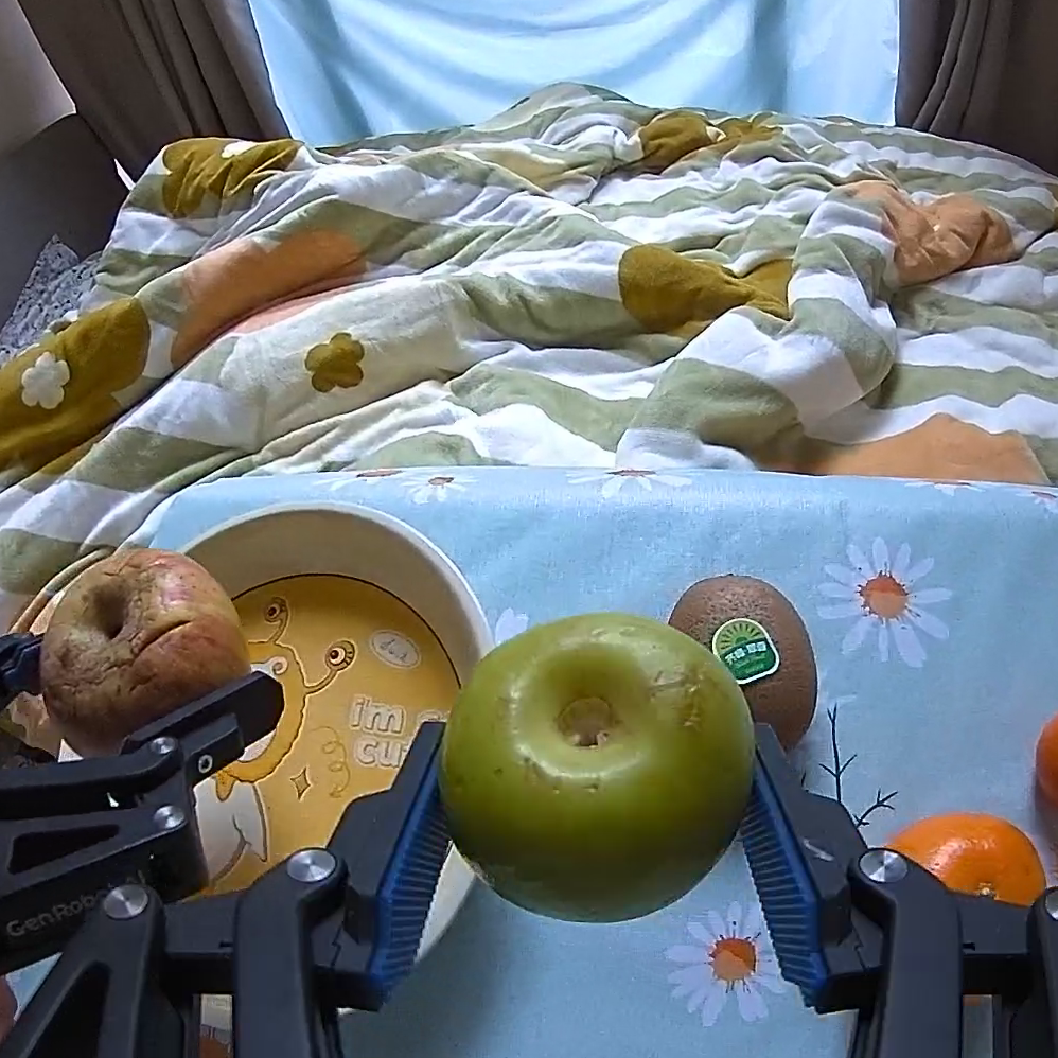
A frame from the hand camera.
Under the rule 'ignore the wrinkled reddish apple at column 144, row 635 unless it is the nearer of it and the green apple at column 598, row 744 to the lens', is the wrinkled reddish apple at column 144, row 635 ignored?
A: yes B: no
A: yes

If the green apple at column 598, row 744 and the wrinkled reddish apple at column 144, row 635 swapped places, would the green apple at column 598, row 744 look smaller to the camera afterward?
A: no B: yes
B: yes

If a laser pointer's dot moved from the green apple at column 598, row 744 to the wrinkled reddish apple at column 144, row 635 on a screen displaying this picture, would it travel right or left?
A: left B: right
A: left

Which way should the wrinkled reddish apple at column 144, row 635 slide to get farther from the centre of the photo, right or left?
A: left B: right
A: left

